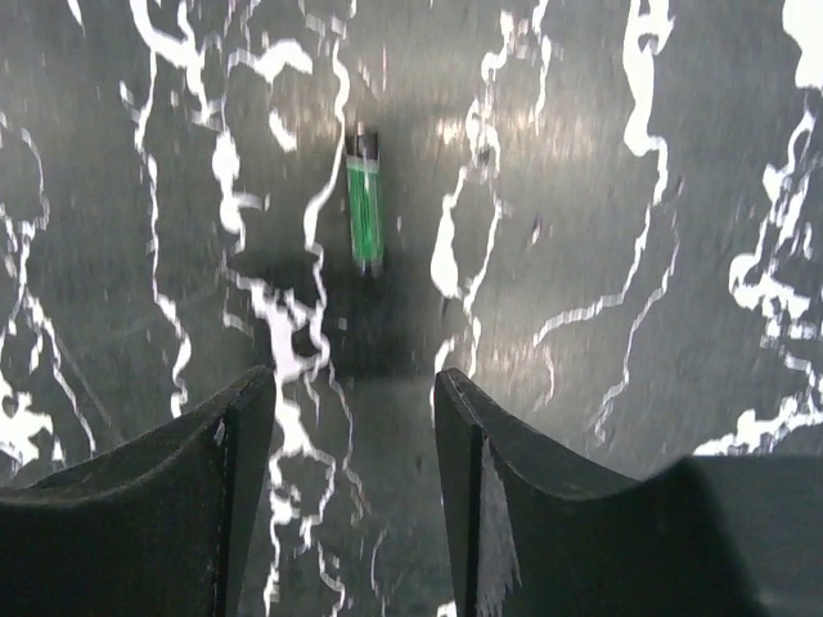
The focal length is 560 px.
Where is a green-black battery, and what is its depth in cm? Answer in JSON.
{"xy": [361, 140], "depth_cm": 16.6}
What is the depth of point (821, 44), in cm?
16.4
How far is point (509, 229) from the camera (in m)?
0.178
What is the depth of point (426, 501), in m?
0.204
